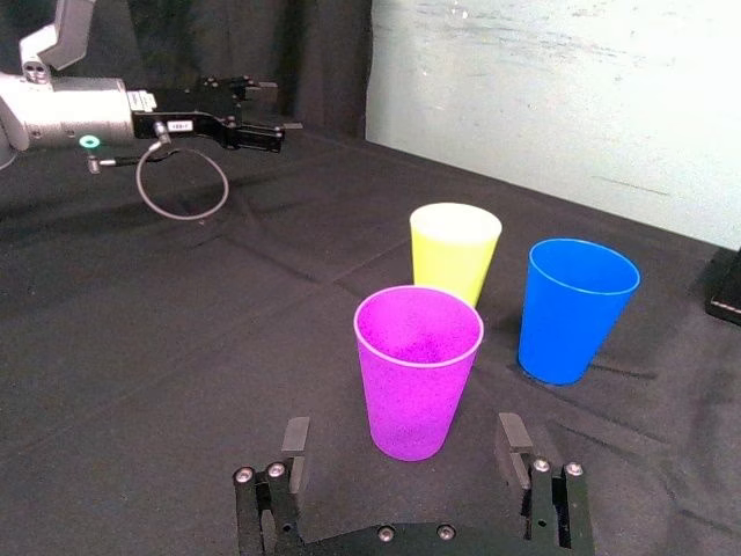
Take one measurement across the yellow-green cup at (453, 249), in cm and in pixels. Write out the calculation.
Physical size ≈ 5.9 cm
Opposite edges: (410, 235), (491, 262)
Size in the image = √((491 - 410)² + (262 - 235)²) = 85 px
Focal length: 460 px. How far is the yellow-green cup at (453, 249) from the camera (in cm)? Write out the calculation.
Depth = focal length · physical size / size in the image = 460 · 5.9 / 85 = 31.9 cm
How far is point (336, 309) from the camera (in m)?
0.37
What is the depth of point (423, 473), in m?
0.25
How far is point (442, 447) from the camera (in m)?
0.26
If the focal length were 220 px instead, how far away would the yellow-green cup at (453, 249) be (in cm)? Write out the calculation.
Depth = focal length · physical size / size in the image = 220 · 5.9 / 85 = 15.3 cm
